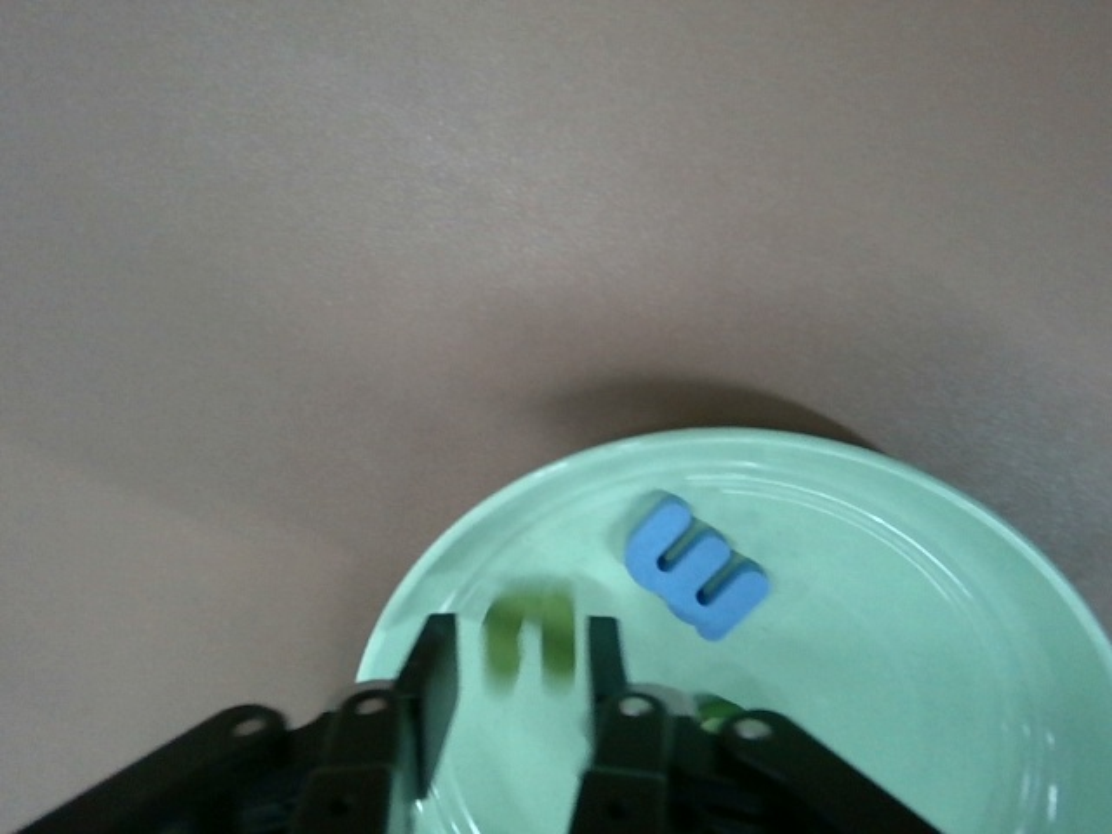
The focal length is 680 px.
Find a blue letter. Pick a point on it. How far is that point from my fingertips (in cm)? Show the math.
Where the fingertips would meet: pixel (519, 679), depth ≈ 16.4 cm
Blue letter: pixel (695, 565), depth ≈ 17.8 cm
Ahead = object depth - fingertip depth = 17.8 - 16.4 = 1.4 cm
Right of the fingertips ≈ 4.6 cm
Down from the fingertips ≈ -2.5 cm
Distance = sqrt(ahead^2 + right^2 + down^2) = sqrt(1.4^2 + 4.6^2 + (-2.5)^2) = 5.4 cm
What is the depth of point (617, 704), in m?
0.118
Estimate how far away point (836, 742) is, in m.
0.191
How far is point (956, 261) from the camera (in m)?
0.168
